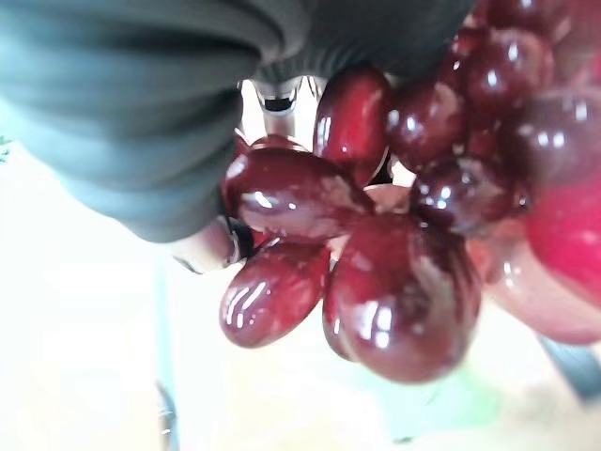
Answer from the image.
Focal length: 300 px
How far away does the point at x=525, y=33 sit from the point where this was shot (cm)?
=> Roughly 6.9 centimeters.
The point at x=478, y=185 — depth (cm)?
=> Close to 6.6 centimeters.
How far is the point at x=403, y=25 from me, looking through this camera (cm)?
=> It's 6.4 centimeters away.
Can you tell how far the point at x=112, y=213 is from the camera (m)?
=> Around 0.063 meters.
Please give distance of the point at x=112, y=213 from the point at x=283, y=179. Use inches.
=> Best guess: 1.6 inches.
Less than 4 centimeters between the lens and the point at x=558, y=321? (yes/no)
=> no
